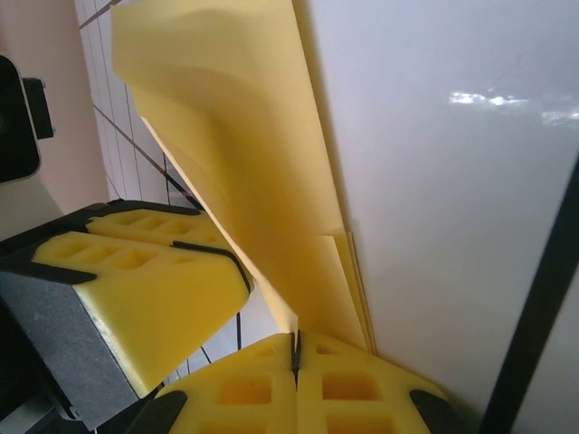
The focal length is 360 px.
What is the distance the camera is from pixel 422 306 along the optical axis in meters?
0.065

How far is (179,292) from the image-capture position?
0.304ft

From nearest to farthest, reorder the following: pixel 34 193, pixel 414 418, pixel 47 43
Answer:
pixel 414 418 < pixel 34 193 < pixel 47 43

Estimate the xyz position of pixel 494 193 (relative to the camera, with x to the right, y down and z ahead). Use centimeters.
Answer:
(2.9, -0.4, 5.0)

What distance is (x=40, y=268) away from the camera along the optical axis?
0.094m

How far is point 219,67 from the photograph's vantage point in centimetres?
9.5

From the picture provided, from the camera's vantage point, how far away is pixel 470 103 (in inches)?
1.96

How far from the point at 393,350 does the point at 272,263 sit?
4.0 cm

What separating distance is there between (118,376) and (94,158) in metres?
0.574

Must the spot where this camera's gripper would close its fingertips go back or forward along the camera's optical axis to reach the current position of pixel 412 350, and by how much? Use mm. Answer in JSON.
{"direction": "back", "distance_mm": 24}

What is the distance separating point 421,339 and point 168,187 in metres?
0.183

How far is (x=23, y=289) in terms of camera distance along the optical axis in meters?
0.093

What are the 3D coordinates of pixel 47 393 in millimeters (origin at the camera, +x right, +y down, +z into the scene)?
(-78, 56, 115)

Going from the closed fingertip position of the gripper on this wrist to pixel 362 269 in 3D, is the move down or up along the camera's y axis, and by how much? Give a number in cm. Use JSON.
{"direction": "up", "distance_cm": 2.4}

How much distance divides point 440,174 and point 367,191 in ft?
0.055

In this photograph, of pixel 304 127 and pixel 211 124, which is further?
pixel 211 124

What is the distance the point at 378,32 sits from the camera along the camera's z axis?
0.061 m

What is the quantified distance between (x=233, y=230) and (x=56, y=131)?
22.56 inches

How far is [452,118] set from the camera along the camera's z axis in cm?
5.3

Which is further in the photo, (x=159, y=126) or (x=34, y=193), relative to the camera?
(x=34, y=193)

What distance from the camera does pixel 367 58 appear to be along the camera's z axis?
64 mm

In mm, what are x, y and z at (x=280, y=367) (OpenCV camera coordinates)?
(-2, 29, 72)

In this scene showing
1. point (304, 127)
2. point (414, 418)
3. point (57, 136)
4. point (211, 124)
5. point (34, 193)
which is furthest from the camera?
point (57, 136)

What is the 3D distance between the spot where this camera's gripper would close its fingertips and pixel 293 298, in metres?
0.014

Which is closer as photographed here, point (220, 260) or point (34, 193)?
point (220, 260)

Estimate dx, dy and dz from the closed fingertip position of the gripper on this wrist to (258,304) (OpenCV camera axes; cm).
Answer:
(-1.3, -0.4, 3.8)

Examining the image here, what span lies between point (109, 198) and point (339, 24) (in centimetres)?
61.7
